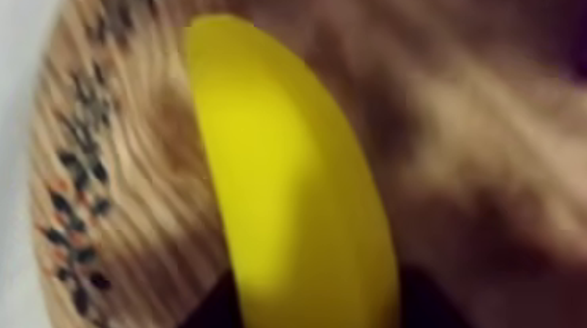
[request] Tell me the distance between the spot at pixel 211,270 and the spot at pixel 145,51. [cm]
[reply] Straight line: 6.7 centimeters.
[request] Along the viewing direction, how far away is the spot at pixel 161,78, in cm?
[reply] Maybe 17.7 centimeters.
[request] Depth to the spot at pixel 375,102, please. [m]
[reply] Maybe 0.168 meters.
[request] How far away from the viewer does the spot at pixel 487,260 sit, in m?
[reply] The spot at pixel 487,260 sits about 0.162 meters away.
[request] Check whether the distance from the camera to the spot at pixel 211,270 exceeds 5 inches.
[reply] Yes.
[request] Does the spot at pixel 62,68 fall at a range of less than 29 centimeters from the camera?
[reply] Yes.
